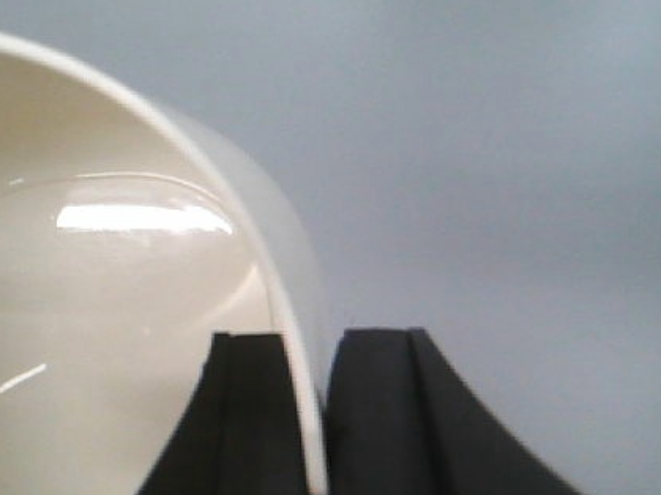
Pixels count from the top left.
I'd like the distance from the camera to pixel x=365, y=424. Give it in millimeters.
about 94 millimetres

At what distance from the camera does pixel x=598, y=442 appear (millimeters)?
about 1047 millimetres

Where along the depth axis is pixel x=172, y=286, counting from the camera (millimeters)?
about 164 millimetres

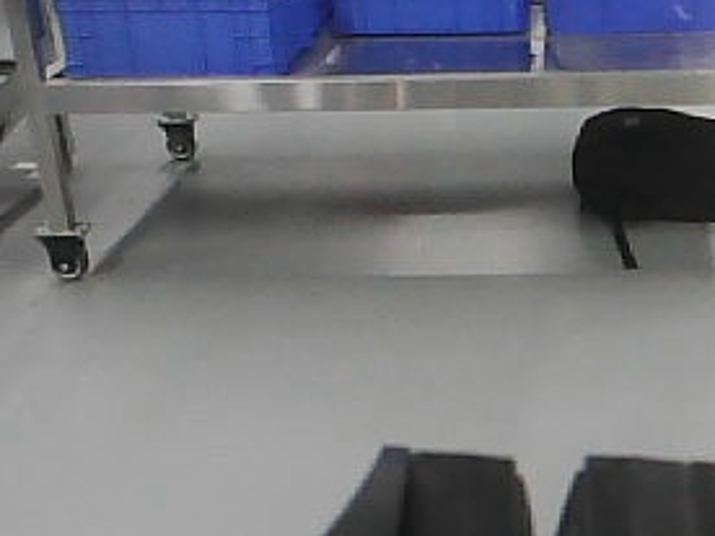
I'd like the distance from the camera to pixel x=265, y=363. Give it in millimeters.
about 2124 millimetres

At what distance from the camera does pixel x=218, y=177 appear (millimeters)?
about 2969 millimetres

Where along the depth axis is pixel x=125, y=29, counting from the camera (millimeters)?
about 2398 millimetres

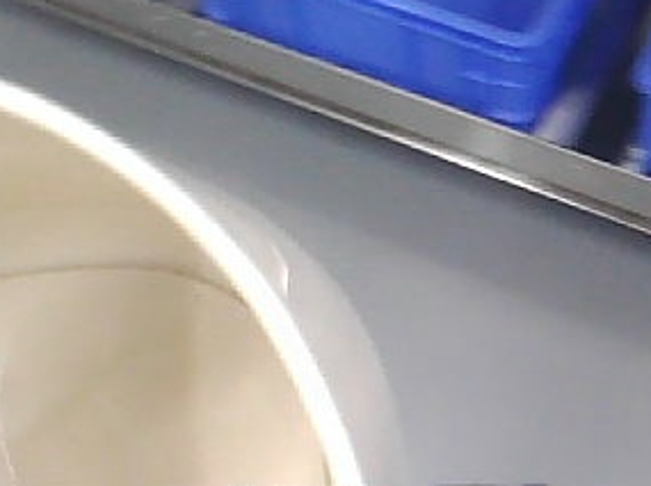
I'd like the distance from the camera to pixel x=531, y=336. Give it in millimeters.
about 1306 millimetres

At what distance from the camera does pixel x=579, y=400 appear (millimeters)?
about 1239 millimetres

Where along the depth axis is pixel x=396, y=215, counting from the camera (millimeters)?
about 1457 millimetres

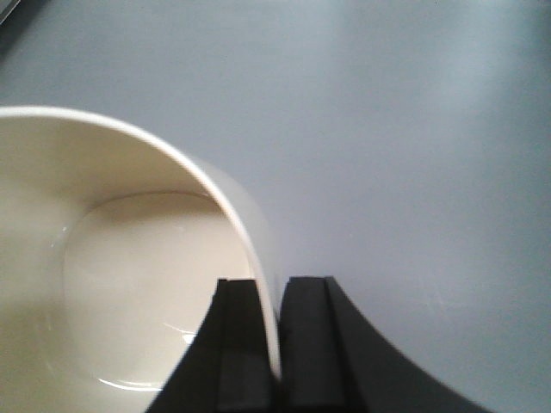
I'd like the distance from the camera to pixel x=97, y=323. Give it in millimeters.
about 173 millimetres

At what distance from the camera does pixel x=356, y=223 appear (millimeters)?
about 1266 millimetres

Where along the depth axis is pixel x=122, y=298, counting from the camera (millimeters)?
about 178 millimetres

